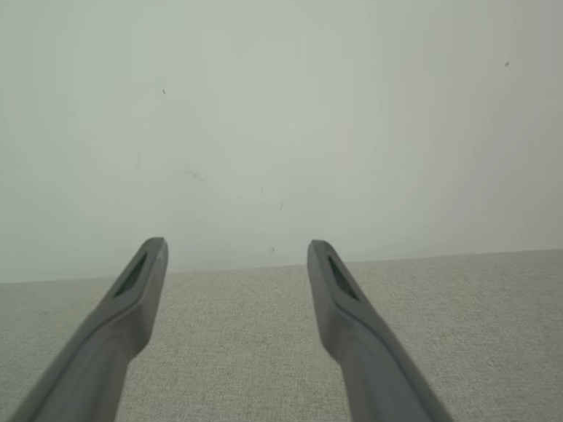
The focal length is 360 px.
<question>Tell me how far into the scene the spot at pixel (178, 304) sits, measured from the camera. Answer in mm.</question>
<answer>377 mm</answer>
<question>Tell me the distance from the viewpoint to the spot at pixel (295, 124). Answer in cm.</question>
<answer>63.0 cm</answer>
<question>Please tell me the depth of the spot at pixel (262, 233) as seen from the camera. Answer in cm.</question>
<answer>70.6 cm</answer>
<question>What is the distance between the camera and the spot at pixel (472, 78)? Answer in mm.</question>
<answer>587 mm</answer>
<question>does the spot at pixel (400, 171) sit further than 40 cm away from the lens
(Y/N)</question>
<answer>Y</answer>
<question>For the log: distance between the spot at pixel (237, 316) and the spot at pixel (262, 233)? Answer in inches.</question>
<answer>14.5 in</answer>
